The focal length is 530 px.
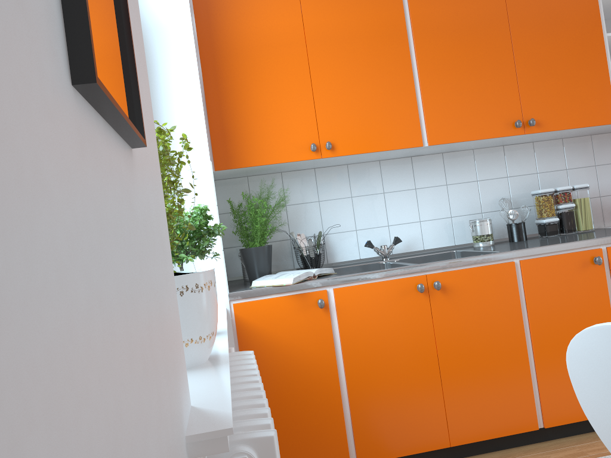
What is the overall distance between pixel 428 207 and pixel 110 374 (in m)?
2.79

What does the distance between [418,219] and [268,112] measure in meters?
1.07

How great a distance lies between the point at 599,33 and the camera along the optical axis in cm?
278

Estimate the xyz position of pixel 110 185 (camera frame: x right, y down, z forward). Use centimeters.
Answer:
(-15, -3, 45)

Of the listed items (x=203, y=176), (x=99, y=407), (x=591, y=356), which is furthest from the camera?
(x=203, y=176)

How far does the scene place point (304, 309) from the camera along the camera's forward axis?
2210 millimetres

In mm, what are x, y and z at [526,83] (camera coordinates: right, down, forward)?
(1216, -716, 2714)

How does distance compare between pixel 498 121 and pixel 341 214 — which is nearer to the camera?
pixel 498 121

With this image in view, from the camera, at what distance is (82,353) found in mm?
304

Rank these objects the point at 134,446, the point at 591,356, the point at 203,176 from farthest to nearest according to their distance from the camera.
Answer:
the point at 203,176
the point at 591,356
the point at 134,446

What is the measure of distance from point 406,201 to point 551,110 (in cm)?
87

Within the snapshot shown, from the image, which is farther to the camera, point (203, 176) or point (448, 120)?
point (448, 120)

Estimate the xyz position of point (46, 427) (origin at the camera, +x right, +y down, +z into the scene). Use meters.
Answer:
(-0.11, 0.09, 0.24)

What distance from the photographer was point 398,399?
225 cm

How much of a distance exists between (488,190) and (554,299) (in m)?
0.87

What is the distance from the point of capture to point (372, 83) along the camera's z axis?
2610 mm

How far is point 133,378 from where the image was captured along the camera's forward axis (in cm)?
44

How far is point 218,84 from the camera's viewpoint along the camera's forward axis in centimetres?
251

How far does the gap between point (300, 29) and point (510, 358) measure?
181cm

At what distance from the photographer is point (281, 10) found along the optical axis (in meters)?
2.57

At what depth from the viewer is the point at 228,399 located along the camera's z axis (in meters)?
0.90

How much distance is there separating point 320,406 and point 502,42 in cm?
201

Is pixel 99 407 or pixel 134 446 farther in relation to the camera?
pixel 134 446
